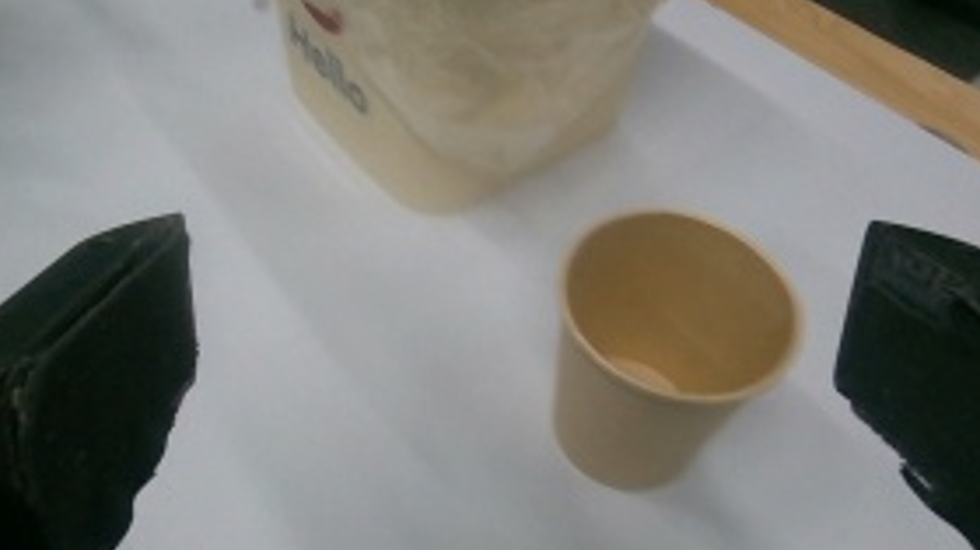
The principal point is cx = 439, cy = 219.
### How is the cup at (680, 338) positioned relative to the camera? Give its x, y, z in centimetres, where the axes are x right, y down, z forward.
(9.1, 4.5, 28.7)

